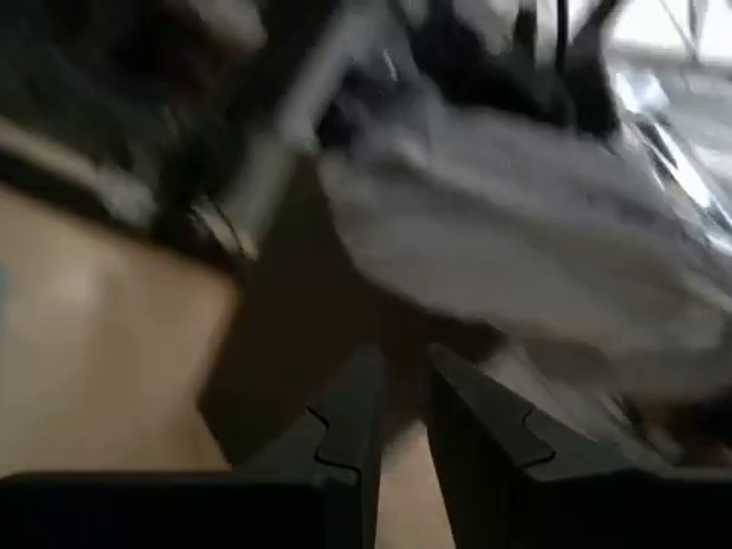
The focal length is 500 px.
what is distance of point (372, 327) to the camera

32.2 centimetres

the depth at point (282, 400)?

36.1 centimetres

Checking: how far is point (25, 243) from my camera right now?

47.9 centimetres

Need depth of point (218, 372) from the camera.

39.9 centimetres

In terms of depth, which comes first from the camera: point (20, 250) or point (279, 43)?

Point (20, 250)

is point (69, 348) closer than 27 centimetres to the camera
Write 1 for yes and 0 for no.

0

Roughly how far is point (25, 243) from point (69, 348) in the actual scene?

15.7 centimetres

